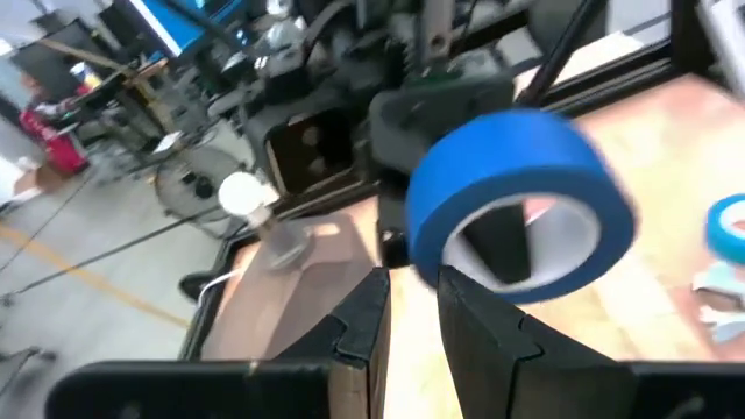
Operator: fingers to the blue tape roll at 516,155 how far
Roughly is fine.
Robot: I estimate 5 cm.
